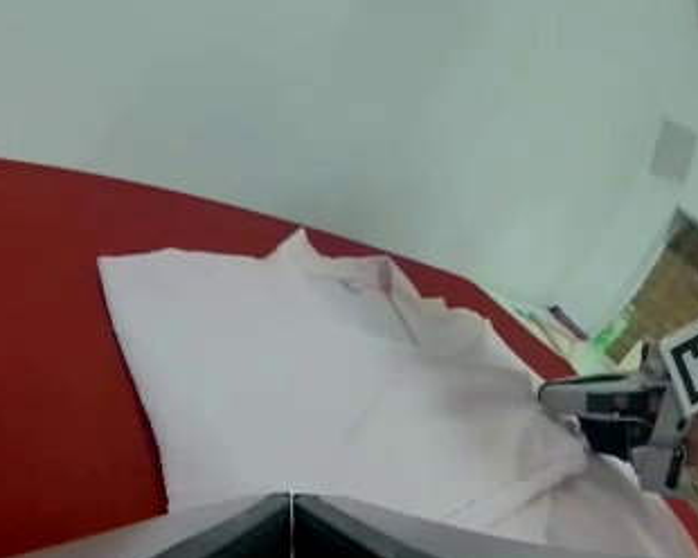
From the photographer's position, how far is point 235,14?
1.116ft

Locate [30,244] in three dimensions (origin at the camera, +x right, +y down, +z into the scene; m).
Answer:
(-0.222, -0.034, 0.179)

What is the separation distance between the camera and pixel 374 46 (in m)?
0.45

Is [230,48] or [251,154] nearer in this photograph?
[230,48]

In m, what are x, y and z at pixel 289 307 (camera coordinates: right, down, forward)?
(-0.046, 0.022, 0.262)

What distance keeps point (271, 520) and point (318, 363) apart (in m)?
0.14

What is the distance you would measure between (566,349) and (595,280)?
0.68 m

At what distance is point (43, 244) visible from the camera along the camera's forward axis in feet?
0.61

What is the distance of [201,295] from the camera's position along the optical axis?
8.30 inches

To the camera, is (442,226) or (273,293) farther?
(442,226)

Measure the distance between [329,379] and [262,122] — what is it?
1.189 ft

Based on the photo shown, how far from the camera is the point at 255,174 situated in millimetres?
458

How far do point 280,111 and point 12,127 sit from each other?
327 millimetres

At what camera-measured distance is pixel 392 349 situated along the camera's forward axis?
27.9 cm

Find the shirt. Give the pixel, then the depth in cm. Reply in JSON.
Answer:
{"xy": [300, 370], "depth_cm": 20.1}

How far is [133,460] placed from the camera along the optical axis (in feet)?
0.35

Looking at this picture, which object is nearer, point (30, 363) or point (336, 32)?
point (30, 363)

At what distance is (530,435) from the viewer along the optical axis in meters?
0.28
